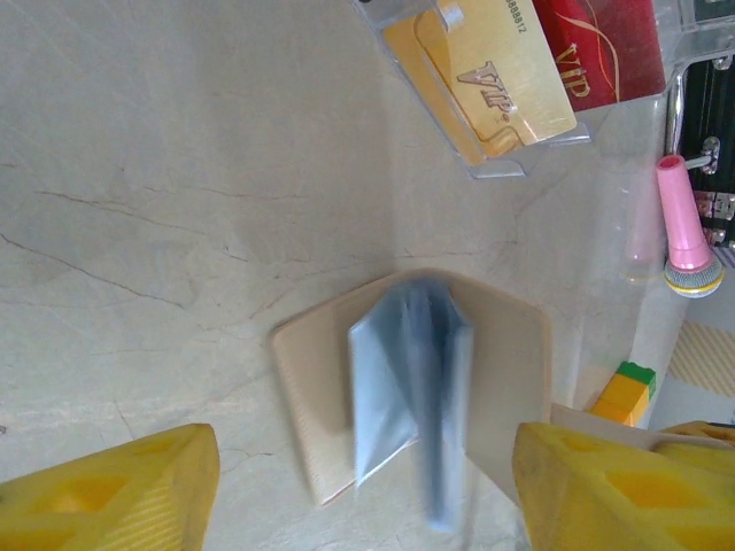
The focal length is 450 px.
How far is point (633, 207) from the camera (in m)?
0.402
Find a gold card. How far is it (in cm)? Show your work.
Position in the image: (476, 57)
Edge pixels: (422, 97), (548, 48)
Apparent size = √((548 - 422)² + (97 - 48)²) = 135 px
True size ≈ 5.5 cm
Distance = focal length × true size / apparent size = 450 × 5.5 / 135 = 18.3 cm
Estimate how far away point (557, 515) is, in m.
0.074
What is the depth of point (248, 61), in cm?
15.4
